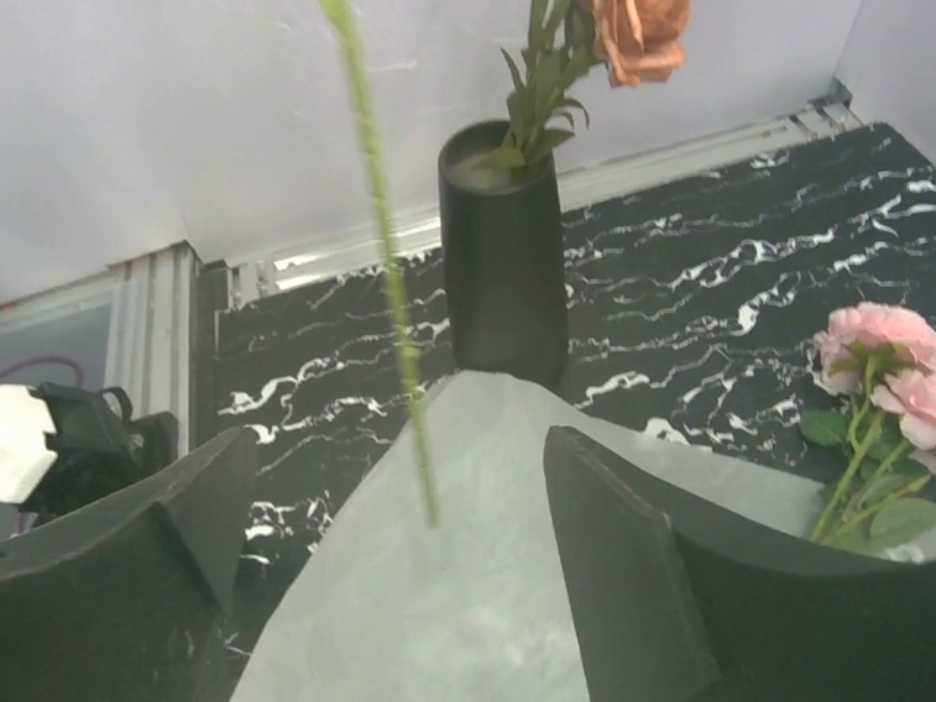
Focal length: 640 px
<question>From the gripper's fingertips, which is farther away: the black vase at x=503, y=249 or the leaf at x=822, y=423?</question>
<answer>leaf</answer>
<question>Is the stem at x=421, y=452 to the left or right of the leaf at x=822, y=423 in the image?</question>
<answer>left</answer>
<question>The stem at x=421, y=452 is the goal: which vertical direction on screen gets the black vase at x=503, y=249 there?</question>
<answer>down</answer>
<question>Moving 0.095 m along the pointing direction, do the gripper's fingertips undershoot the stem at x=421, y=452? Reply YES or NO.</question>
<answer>YES.</answer>
